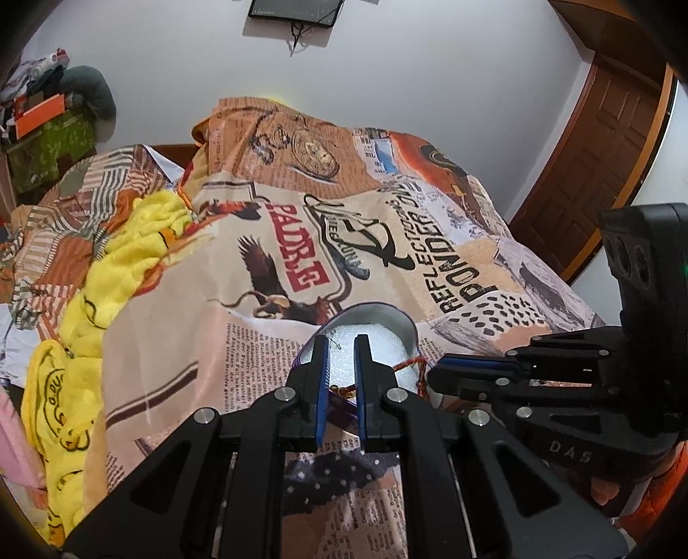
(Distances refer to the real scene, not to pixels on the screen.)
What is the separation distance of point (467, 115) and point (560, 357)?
1.734m

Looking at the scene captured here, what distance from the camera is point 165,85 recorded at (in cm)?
81.4

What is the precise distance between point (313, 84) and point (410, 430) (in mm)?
1430

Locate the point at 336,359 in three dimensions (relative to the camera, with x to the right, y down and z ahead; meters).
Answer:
(-0.005, 0.056, 0.173)

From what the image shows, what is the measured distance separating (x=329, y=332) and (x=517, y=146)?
213.9 cm

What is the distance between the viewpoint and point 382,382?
87mm

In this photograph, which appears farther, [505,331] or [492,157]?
[492,157]

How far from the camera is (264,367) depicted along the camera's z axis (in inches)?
6.86

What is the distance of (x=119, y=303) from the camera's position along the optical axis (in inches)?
8.66

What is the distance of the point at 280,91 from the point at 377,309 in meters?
1.317

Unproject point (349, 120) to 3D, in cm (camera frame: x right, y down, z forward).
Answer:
(2.6, -85.4, 125.7)

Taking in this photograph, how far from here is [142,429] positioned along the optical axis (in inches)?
4.97

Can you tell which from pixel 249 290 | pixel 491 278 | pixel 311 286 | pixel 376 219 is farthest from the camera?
pixel 376 219

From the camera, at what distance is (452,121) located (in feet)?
4.394

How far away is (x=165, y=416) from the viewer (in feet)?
0.433

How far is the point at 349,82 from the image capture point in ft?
3.569

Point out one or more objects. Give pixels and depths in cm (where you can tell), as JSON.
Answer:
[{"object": "yellow blanket", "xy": [107, 276]}, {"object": "tin", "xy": [406, 327], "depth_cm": 20.2}, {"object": "wooden door", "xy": [602, 163]}]

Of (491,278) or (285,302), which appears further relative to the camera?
(491,278)
